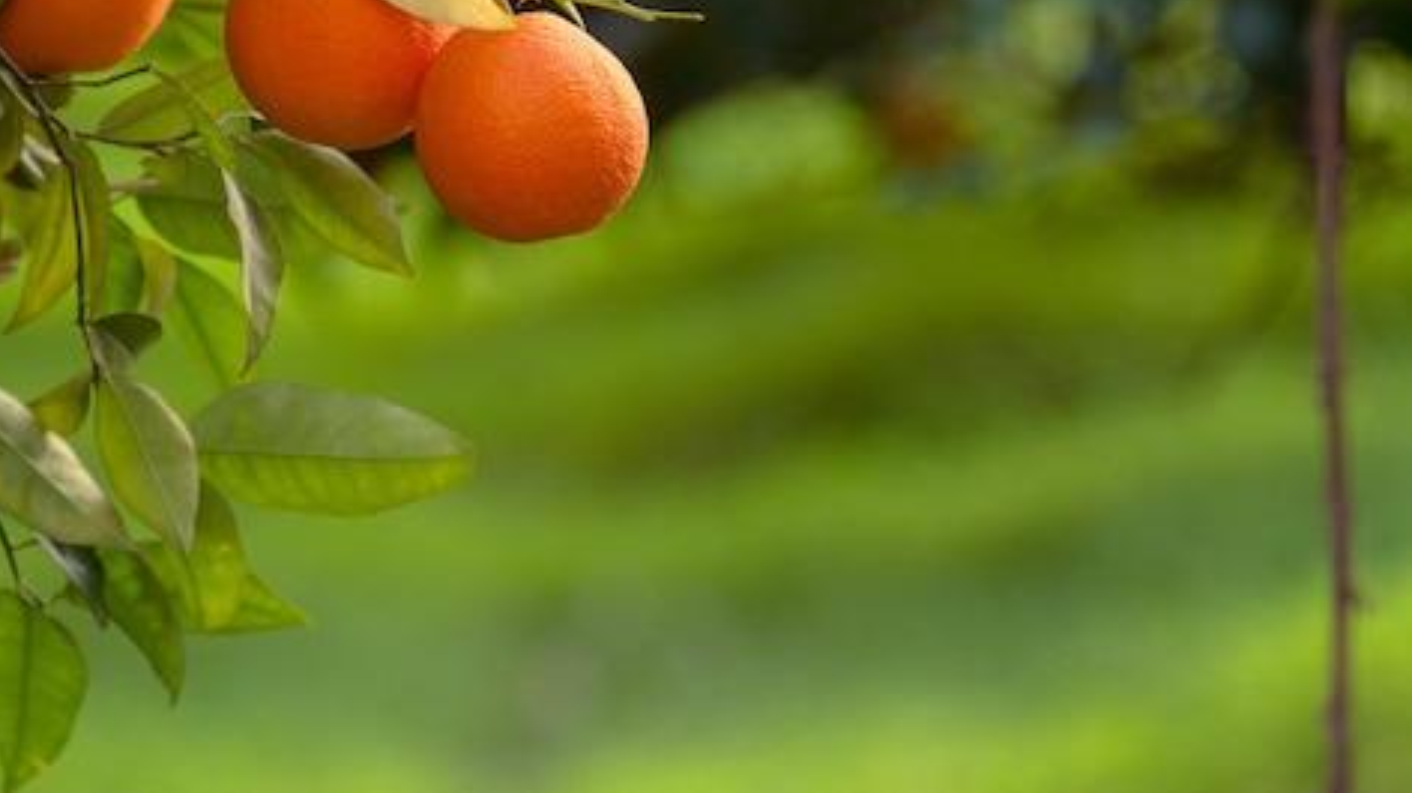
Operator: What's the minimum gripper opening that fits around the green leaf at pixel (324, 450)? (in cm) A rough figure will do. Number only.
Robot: 4
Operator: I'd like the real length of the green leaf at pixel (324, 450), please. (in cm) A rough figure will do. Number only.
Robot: 10
